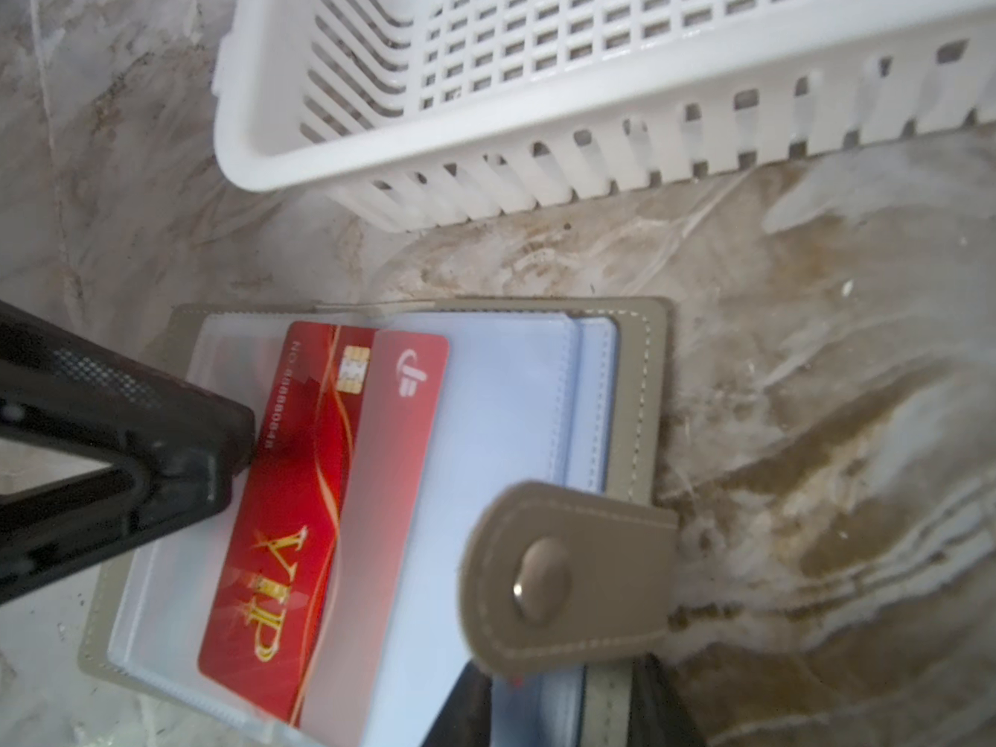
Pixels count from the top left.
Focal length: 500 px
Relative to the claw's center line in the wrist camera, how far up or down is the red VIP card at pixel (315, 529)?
Up 0.009 meters

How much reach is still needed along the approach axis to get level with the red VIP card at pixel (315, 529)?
0.032 meters

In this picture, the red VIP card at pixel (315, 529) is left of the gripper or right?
Left

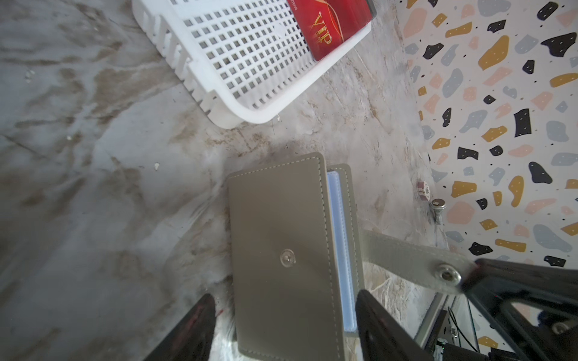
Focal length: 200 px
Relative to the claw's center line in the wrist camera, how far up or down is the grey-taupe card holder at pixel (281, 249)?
Up 0.013 meters

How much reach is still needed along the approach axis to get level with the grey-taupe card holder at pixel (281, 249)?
0.019 meters

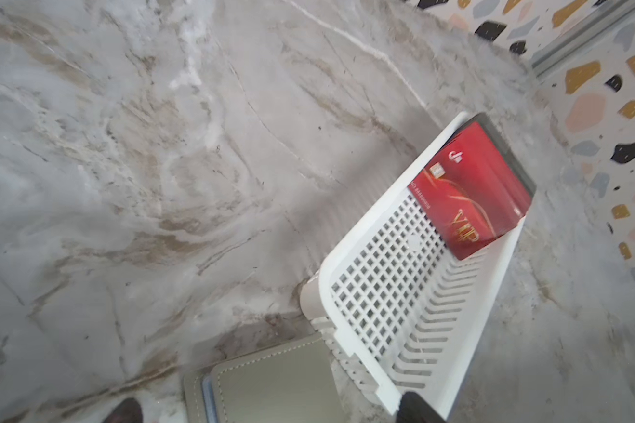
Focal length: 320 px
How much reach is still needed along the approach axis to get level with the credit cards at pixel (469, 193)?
0.197 meters

